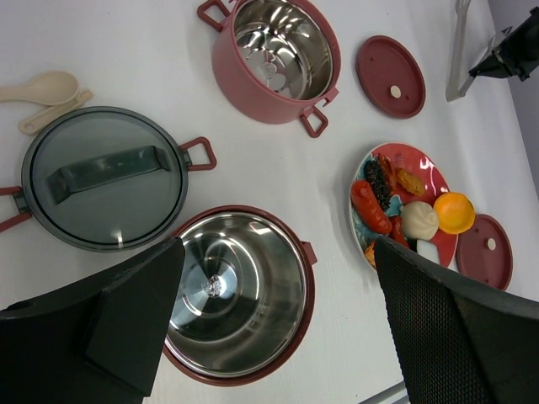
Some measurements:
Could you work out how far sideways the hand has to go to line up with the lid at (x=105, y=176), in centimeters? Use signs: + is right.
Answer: -15.0
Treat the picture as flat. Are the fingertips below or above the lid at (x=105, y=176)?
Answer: below
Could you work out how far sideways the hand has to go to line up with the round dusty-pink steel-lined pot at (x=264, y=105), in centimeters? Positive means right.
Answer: -1.4
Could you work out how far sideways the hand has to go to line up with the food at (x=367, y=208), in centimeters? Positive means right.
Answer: 11.6
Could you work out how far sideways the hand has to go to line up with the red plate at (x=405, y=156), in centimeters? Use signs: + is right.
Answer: 19.5
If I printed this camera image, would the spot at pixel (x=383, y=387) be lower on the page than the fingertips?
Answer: yes
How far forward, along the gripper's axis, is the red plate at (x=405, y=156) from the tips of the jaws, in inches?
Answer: 11.6
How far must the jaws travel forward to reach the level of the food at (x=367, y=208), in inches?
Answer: 7.2
